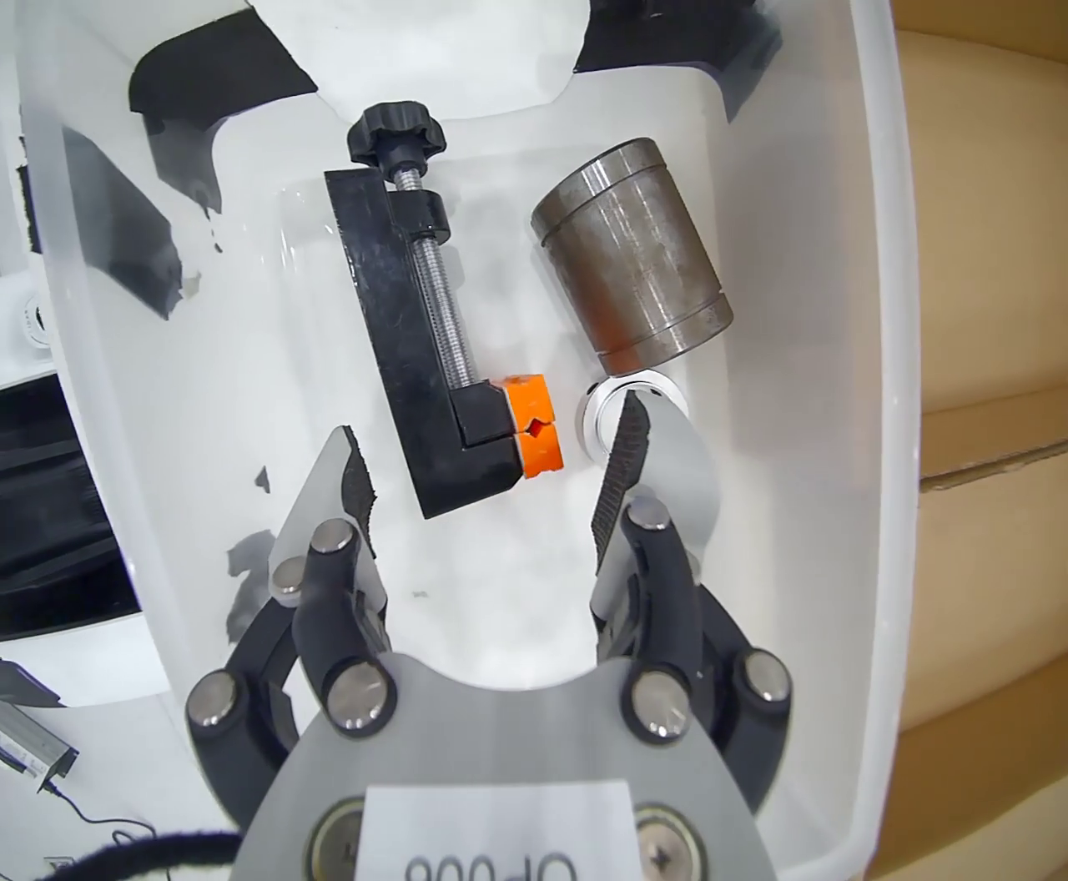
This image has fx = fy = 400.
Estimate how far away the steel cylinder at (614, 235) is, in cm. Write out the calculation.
Real size ≈ 6.9 cm
Endpoints: (582, 166), (673, 358)
Apparent size = √((673 - 582)² + (358 - 166)²) = 212 px
Distance = focal length × real size / apparent size = 400 × 6.9 / 212 = 13.0 cm
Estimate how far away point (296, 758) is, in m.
0.051
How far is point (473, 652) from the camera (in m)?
0.202
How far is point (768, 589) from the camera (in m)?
0.200
